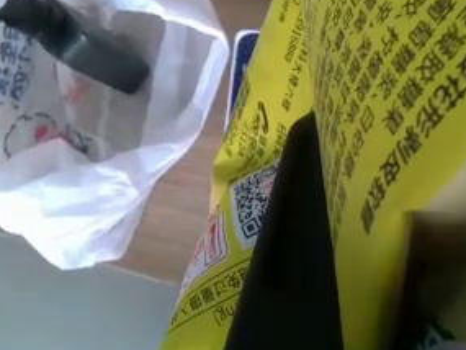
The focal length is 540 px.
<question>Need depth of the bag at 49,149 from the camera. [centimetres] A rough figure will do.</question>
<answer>49 centimetres.</answer>
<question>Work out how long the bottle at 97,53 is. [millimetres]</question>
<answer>Approximately 132 millimetres.</answer>
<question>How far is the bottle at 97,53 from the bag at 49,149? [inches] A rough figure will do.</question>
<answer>Close to 4 inches.</answer>
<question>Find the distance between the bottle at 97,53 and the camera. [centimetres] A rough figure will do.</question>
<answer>Estimated at 44 centimetres.</answer>
